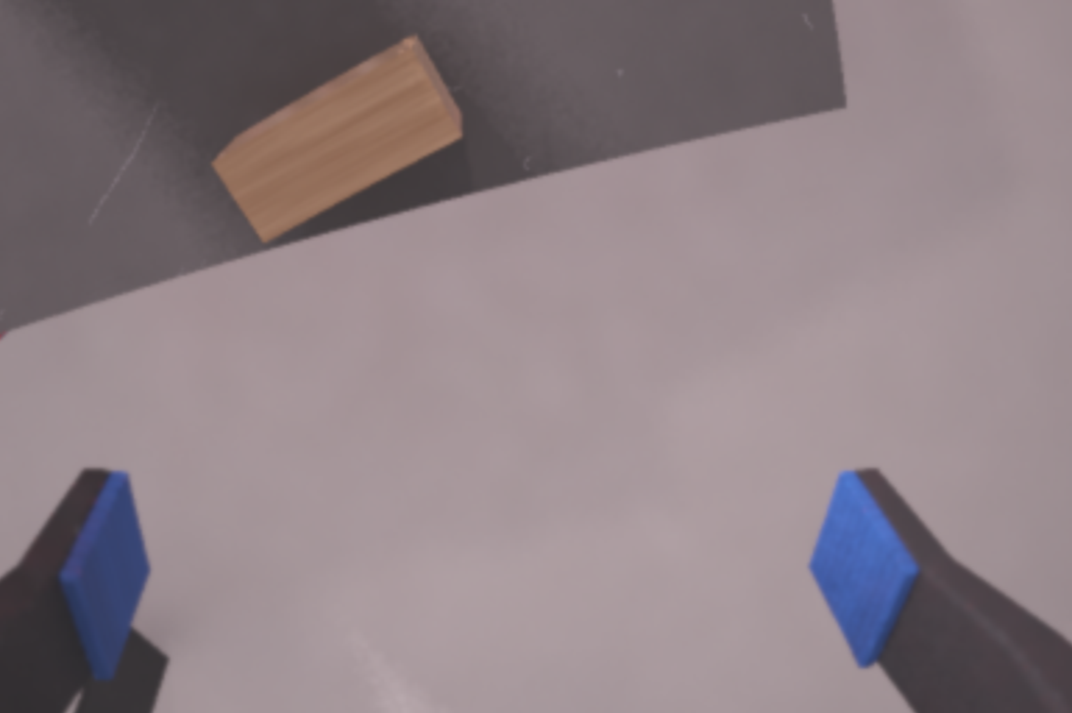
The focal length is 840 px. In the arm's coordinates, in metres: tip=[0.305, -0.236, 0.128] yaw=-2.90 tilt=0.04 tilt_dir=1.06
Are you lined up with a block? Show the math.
Block: pixel (341, 140)
Where the gripper would land: (468, 187)
Error right in the picture ≈ -0.034 m
Error up in the picture ≈ 0.021 m
Picture right, in the arm's axes = (cos(yaw), sin(yaw)) = (cos(-2.90), sin(-2.90)) = (-0.971, -0.239)
Picture up, in the arm's axes = (-sin(yaw), cos(yaw)) = (0.239, -0.971)
Move = error right × picture right + error up × picture up = -0.034 × (-0.971, -0.239) + 0.021 × (0.239, -0.971) = (0.038, -0.012) m
Target = tip + move = (0.305, -0.236) + (0.038, -0.012) = (0.343, -0.248) m
Distance to move = √(0.038² + (-0.012)²) = 0.040 m
Lined up (within 0.02 m)? 0.040 ≥ 0.02, so no
